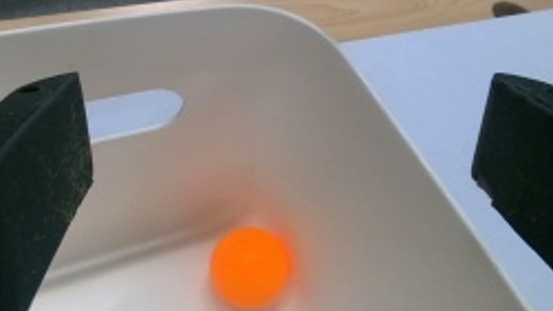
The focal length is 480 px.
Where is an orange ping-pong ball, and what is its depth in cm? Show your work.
Position in the image: (252, 256)
Edges: (238, 305), (263, 229)
Apparent span = sqrt((263 - 238)^2 + (305 - 229)^2) = 80 px
Real span ≈ 3.9 cm
Distance = focal length * real span / apparent span = 480 * 3.9 / 80 = 23.4 cm
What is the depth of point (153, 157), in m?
0.221
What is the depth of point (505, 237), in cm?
30.6
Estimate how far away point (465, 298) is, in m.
0.137
